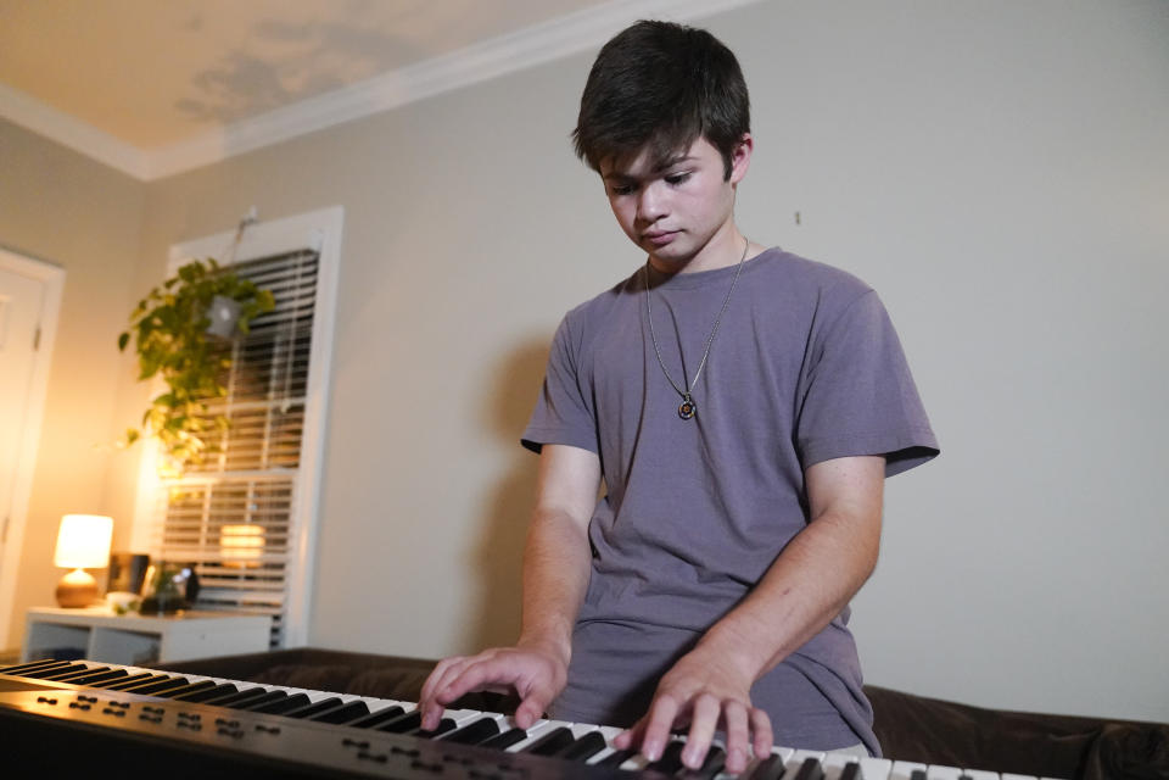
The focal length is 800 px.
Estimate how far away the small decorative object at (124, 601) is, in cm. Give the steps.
Edge pixels: (105, 602), (141, 603)
Actual size ≈ 13.6 cm
Size in the image = √((141 - 105)² + (603 - 602)²) = 36 px
Depth = focal length · actual size / size in the image = 800 · 13.6 / 36 = 302.2 cm
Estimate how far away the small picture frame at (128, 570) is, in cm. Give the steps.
Edge pixels: (108, 572), (146, 572)
Actual size ≈ 15.7 cm
Size in the image = 146 - 108 = 38 px
Depth = focal length · actual size / size in the image = 800 · 15.7 / 38 = 330.5 cm
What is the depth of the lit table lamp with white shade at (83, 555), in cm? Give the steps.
Edge pixels: (87, 514), (76, 608)
Actual size ≈ 36.8 cm
Size in the image = √((87 - 76)² + (608 - 514)²) = 95 px
Depth = focal length · actual size / size in the image = 800 · 36.8 / 95 = 309.9 cm
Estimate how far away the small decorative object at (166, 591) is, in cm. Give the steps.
Edge pixels: (142, 589), (199, 589)
Actual size ≈ 20.7 cm
Size in the image = 199 - 142 = 57 px
Depth = focal length · actual size / size in the image = 800 · 20.7 / 57 = 290.5 cm
